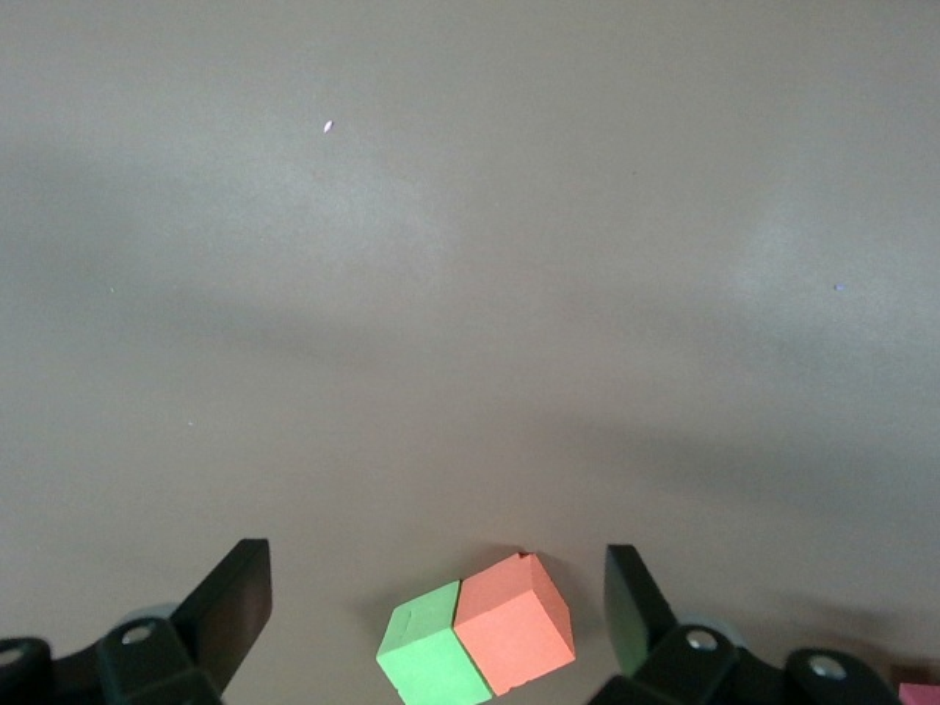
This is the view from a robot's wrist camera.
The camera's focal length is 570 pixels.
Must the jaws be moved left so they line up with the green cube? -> Yes.
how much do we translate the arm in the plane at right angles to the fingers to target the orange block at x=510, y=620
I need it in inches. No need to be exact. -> 1 right, 5 down
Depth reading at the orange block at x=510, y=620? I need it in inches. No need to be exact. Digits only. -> 15
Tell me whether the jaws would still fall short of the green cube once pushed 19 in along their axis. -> No.
